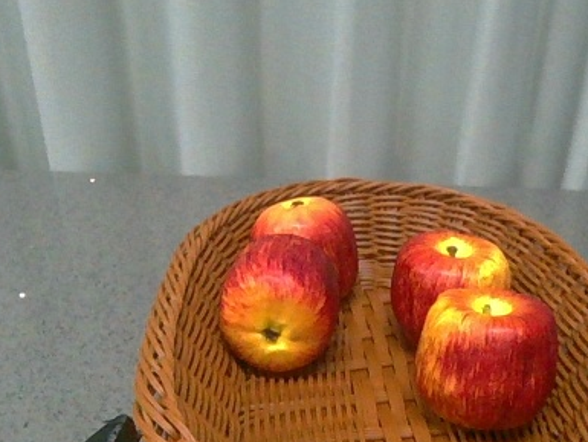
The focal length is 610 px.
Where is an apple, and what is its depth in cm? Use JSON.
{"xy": [489, 341], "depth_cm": 27.1}
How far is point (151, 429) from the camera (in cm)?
22.4
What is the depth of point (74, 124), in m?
0.65
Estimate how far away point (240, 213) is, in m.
0.41
